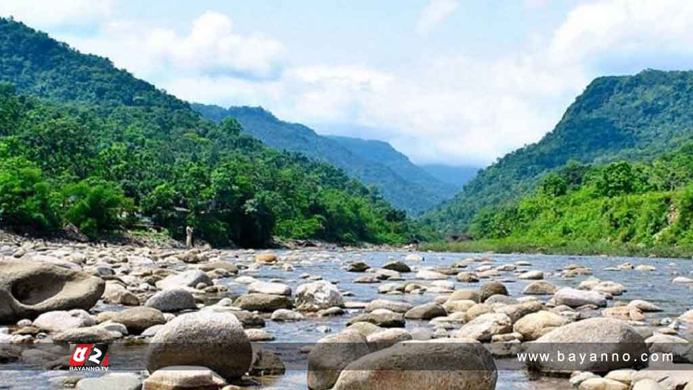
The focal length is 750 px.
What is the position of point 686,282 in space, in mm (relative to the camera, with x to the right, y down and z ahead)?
(10586, 2728, 23406)

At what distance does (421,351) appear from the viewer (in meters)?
7.02

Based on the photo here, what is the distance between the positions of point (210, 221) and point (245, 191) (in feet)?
25.0

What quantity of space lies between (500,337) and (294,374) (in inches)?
137

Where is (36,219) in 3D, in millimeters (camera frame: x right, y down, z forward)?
(-20736, 1651, 50250)

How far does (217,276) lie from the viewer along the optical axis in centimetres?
2322

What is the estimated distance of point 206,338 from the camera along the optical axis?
27.1ft

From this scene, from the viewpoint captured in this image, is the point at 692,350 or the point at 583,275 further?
the point at 583,275

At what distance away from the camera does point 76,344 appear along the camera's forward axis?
33.0 feet

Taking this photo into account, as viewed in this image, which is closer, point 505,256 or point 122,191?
point 505,256

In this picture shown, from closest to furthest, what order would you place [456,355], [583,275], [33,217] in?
[456,355] < [583,275] < [33,217]

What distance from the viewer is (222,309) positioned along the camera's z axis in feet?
42.6

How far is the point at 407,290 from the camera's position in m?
18.9

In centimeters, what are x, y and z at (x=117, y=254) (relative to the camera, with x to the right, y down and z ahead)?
(-1073, 277, 3522)

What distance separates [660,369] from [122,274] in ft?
53.0

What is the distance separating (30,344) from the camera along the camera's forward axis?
10.1 m

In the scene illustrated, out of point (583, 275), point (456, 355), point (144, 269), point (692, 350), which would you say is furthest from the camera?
point (583, 275)

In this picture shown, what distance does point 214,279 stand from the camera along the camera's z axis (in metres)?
21.8

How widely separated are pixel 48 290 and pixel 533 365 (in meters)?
8.17

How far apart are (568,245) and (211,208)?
107 ft

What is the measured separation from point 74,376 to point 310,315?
630 centimetres

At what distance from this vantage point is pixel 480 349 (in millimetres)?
7336

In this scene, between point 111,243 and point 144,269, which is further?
point 111,243
